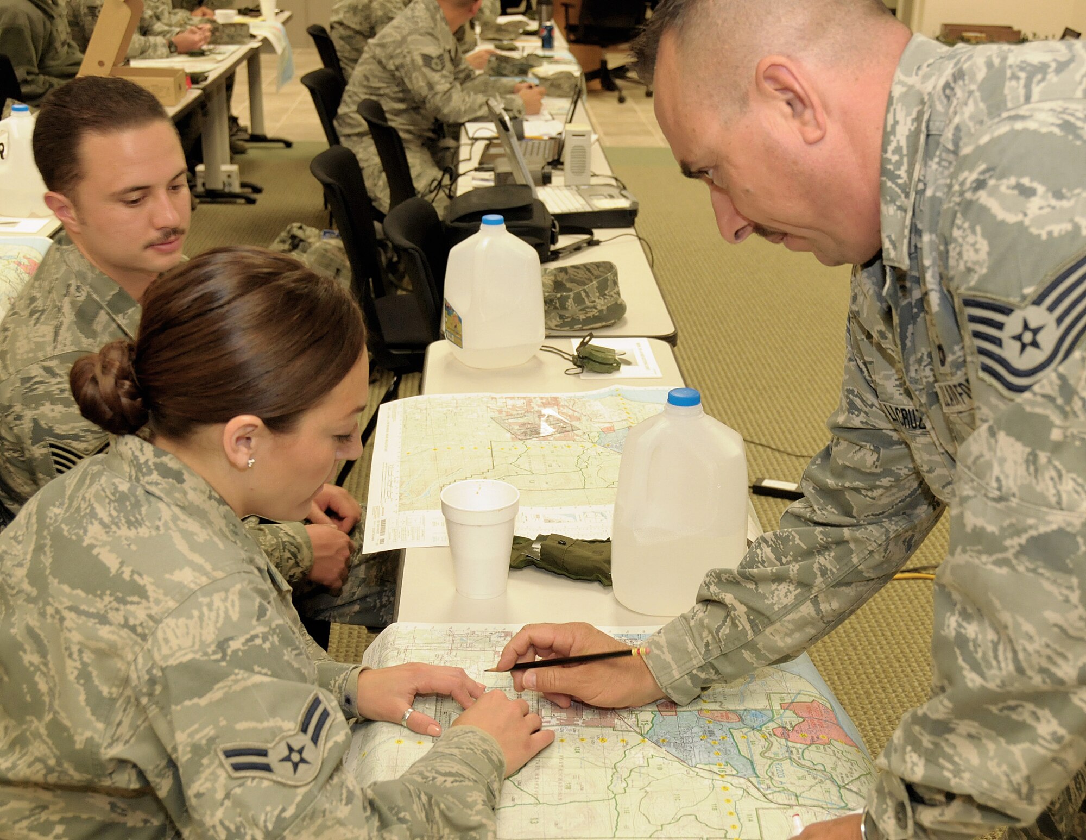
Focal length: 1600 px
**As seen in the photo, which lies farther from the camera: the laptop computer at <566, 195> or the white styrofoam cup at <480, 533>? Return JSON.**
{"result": "laptop computer"}

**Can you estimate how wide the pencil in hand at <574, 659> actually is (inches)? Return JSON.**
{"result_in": 0.3}

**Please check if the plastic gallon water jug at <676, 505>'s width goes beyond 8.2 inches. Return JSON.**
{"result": false}

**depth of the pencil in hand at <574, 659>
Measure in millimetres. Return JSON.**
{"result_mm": 1645}

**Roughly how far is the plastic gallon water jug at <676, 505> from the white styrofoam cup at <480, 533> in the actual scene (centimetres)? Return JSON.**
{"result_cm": 22.1}

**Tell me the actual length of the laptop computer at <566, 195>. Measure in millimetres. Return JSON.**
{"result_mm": 388}

